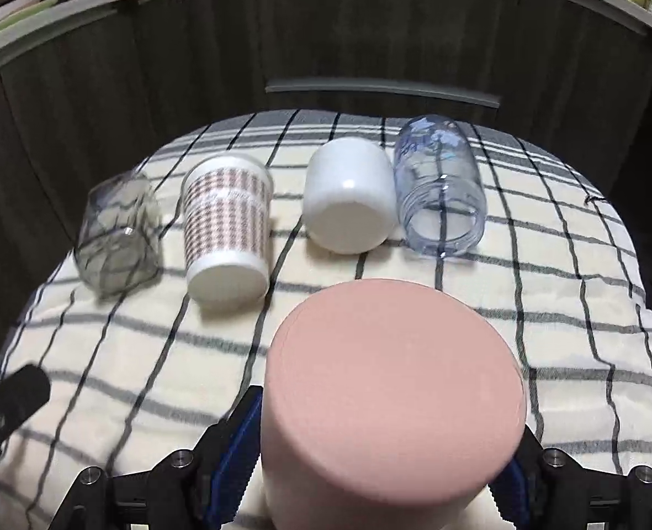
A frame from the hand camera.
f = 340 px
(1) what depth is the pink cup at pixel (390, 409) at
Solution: The pink cup at pixel (390, 409) is at a depth of 59 millimetres.
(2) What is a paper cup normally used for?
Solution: Holding drinks.
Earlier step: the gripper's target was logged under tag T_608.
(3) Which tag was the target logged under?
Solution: T_608.
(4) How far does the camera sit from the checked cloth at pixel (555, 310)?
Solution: The checked cloth at pixel (555, 310) has a depth from the camera of 198 millimetres.
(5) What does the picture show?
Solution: A gripper holds a pink cylindrical object above a checked cloth where two clear glasses, a patterned paper cup and a white cup-like object sit.
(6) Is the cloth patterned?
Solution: Yes, it is.
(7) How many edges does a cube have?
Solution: A cube has twelve edges.
